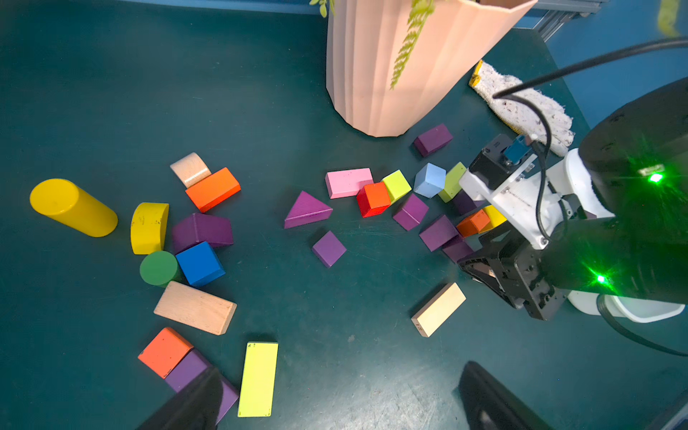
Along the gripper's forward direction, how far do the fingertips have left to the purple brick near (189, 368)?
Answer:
8.0 centimetres
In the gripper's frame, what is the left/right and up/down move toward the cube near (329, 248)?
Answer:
Left: 1.1 centimetres / down: 5.2 centimetres
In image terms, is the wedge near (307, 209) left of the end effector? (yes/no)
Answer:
Yes
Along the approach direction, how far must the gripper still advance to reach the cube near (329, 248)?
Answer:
17.8 centimetres
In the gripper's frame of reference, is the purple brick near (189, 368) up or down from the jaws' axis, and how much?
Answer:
Down: 11.1 centimetres
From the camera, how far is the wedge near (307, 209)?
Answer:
26.9 centimetres
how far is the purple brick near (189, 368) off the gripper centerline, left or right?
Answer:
Left: 13.5 centimetres
